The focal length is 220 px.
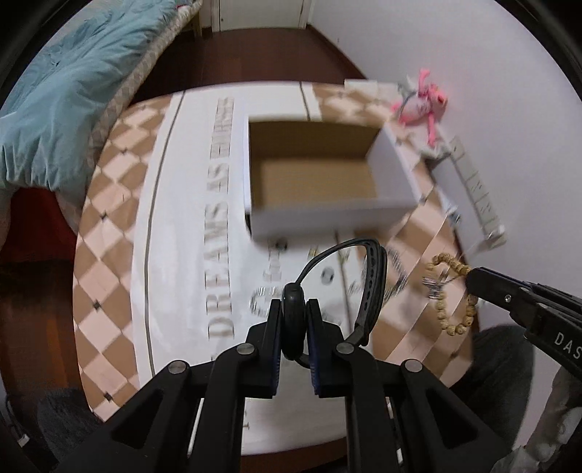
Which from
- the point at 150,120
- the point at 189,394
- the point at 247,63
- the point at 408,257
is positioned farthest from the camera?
the point at 247,63

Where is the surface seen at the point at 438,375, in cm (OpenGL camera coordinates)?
(19.9, -17.5, -22.0)

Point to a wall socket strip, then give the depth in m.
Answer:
[477, 196], 0.600 m

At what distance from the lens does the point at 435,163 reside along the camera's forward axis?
2.537ft

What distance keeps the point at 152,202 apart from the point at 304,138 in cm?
21.0

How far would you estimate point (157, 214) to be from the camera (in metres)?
0.239

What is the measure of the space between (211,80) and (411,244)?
136.5cm

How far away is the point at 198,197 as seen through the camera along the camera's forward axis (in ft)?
0.831

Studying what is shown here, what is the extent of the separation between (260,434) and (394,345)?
186 millimetres

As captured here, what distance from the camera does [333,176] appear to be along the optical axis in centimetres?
28.5

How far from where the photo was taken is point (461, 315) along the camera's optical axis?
25.0 centimetres

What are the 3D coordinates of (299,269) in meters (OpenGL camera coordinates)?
(0.008, -0.025, -0.243)

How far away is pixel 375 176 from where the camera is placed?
0.285 metres

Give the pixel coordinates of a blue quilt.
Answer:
(73,91)

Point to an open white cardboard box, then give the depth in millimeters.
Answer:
[312, 174], 282 millimeters

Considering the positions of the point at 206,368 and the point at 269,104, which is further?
the point at 269,104

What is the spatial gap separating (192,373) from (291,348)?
5.1cm

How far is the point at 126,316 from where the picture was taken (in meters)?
0.196

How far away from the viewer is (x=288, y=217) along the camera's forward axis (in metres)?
0.203

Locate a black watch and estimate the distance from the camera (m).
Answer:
(370, 287), 0.111 m

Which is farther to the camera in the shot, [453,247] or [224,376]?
[453,247]
